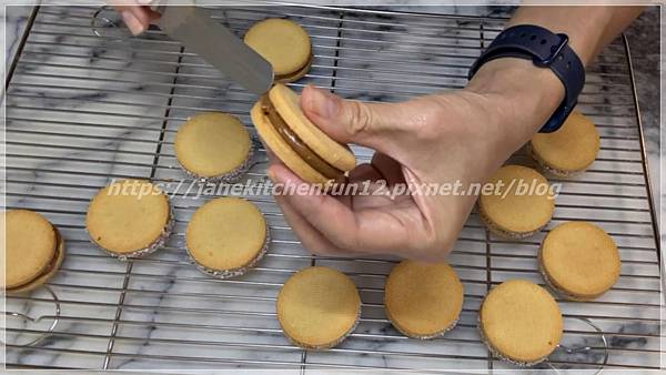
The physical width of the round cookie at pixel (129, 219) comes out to 1.9 inches.
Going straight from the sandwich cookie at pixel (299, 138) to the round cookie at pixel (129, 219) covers 6.5 inches.
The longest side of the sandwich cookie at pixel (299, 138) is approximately 2.0 inches.
